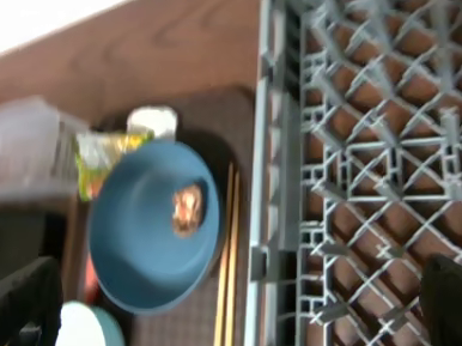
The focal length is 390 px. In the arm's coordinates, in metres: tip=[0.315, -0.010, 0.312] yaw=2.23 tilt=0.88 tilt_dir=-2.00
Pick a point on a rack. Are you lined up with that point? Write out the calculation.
Rack: at (441, 113)
Spot straight below the gripper: (412, 282)
Error right in the image ≈ 0.044 m
Error up in the image ≈ 0.155 m
Image right, in the arm's axes = (cos(yaw), sin(yaw)) = (cos(2.23), sin(2.23)) = (-0.612, 0.790)
Image up, in the arm's axes = (-sin(yaw), cos(yaw)) = (-0.790, -0.612)
Move = error right × image right + error up × image up = 0.044 × (-0.612, 0.790) + 0.155 × (-0.790, -0.612) = (-0.149, -0.060) m
New position = tip + move = (0.315, -0.010) + (-0.149, -0.060) = (0.166, -0.070) m
Length of the move = √((-0.149)² + (-0.060)²) = 0.161 m
Lined up (within 0.02 m)? 0.161 ≥ 0.02, so no
